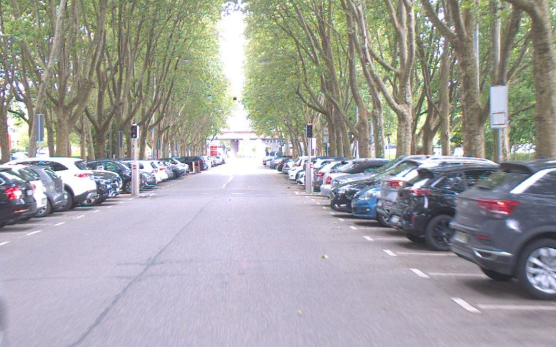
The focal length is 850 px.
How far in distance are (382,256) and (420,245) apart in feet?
6.68

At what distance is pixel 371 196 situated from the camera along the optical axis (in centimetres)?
1974

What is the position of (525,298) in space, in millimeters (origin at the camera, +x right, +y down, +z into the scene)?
(2713, 1310, 9349)

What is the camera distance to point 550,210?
9473 mm

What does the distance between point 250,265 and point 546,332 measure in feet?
17.4

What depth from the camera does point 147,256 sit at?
43.0 feet

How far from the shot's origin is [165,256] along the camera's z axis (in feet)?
43.4

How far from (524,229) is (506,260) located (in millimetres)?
379

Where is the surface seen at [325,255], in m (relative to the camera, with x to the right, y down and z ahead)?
(0.74, 1.22, 13.25)

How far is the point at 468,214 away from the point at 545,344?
10.9ft

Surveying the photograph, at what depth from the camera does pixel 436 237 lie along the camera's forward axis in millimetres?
14547

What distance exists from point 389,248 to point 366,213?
5.19m

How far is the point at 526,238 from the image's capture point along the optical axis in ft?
30.9

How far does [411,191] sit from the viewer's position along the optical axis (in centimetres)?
1496

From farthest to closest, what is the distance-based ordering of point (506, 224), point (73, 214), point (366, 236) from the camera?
point (73, 214) → point (366, 236) → point (506, 224)

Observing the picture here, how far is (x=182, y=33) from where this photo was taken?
7725cm

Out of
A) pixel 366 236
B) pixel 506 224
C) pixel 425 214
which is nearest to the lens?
pixel 506 224

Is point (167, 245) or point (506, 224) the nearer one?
point (506, 224)

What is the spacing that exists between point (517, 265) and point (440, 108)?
62.5m

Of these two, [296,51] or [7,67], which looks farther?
[296,51]

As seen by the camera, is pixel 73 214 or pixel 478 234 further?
pixel 73 214

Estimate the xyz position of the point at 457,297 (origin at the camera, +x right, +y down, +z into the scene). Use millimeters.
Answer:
(1968, 1291, 9312)

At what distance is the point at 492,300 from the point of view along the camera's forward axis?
9310 millimetres
